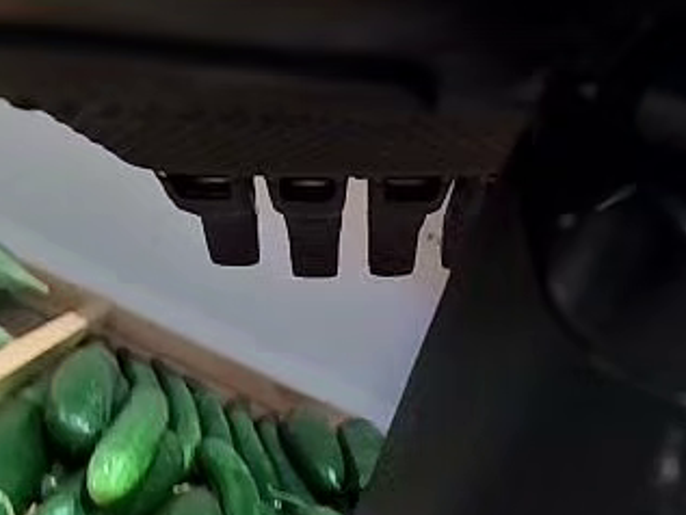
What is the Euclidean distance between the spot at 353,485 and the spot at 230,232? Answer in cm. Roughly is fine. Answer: It's about 37 centimeters.
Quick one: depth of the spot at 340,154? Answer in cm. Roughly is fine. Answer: It's roughly 8 centimeters from the lens.
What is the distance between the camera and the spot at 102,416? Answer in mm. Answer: I'd say 377 millimeters.
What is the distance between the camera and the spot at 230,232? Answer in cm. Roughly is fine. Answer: About 16 centimeters.
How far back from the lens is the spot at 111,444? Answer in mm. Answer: About 336 millimeters from the camera.
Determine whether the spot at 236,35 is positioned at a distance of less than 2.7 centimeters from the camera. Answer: no
